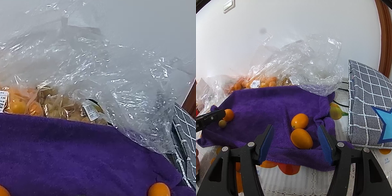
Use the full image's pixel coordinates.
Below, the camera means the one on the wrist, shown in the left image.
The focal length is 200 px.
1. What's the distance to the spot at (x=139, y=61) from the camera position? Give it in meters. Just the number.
0.32
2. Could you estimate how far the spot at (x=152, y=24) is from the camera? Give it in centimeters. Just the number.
49
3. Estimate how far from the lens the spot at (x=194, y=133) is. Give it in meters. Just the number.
0.47
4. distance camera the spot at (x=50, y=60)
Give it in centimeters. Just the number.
37
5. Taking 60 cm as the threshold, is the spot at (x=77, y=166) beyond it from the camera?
no
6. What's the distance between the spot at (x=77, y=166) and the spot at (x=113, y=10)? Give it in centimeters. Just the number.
35
